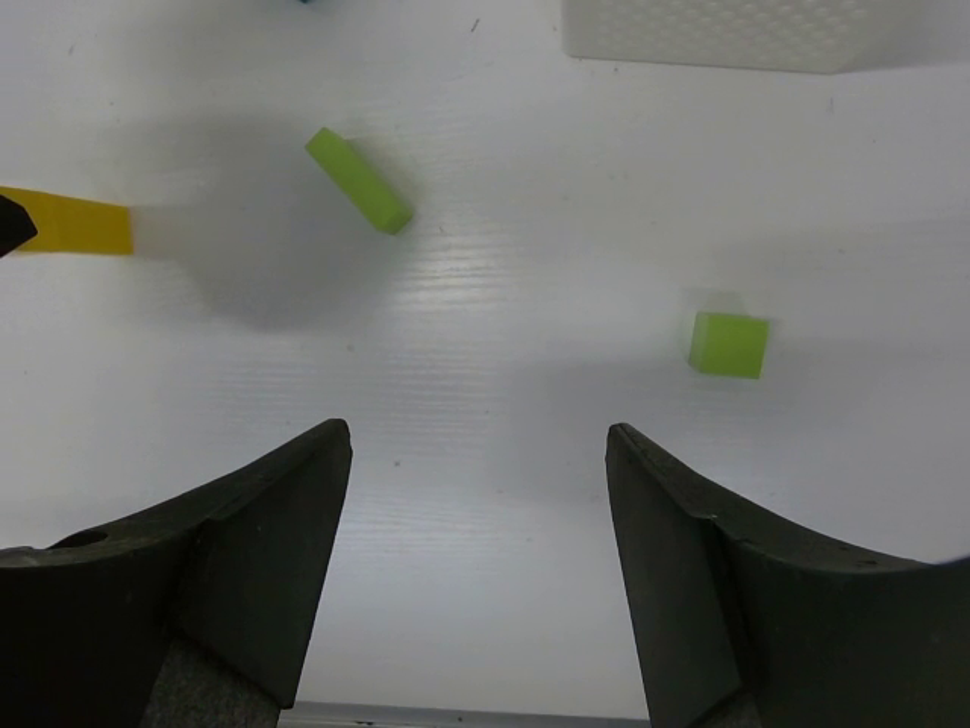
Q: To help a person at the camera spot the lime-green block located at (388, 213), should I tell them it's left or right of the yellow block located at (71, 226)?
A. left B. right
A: B
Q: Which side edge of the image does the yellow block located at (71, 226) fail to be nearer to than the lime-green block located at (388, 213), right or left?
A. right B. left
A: A
